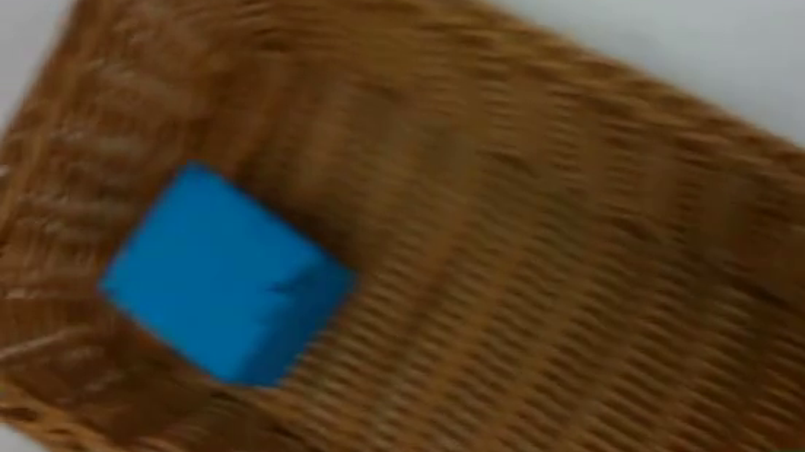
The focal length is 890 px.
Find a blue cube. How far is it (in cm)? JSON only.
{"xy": [212, 273], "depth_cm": 27.2}
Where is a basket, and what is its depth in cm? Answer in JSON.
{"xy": [617, 292], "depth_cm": 31.4}
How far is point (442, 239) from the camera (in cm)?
32.2
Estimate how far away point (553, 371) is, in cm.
31.1
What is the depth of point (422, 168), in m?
0.326
